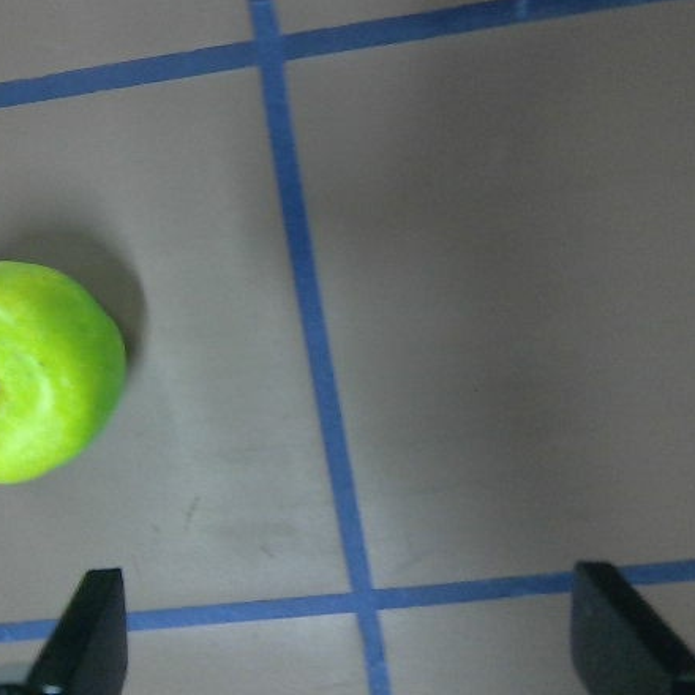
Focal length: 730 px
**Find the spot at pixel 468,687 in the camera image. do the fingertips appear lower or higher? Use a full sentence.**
In the camera image, the fingertips appear higher than the spot at pixel 468,687.

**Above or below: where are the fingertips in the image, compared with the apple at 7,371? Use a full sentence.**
The fingertips appear below the apple at 7,371 in the image.

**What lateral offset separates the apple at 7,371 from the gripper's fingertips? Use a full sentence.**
Lining my fingers up with the apple at 7,371 takes a sideways move of 11.0 centimeters to the left.

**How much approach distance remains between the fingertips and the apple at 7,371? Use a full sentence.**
Measured along the approach axis, the fingertips are short of the apple at 7,371 by 9.6 centimeters.

